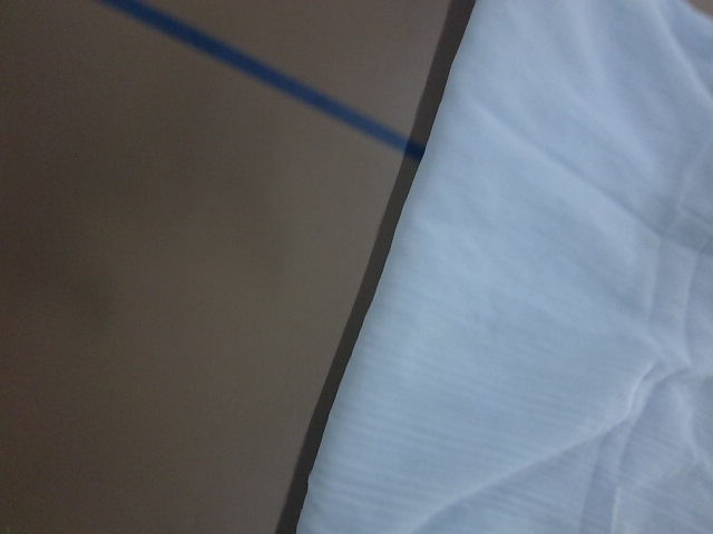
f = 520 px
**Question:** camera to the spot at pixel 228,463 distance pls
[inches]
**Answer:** The spot at pixel 228,463 sits about 10.1 inches away.

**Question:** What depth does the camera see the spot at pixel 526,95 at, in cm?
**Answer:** About 33.8 centimetres.

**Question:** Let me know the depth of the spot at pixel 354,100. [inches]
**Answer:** The camera is 11.6 inches from the spot at pixel 354,100.

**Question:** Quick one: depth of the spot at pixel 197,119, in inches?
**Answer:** The camera is 10.3 inches from the spot at pixel 197,119.

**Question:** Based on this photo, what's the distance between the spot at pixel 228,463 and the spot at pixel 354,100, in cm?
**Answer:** About 20.5 centimetres.

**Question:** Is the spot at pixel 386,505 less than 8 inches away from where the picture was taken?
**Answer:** No.

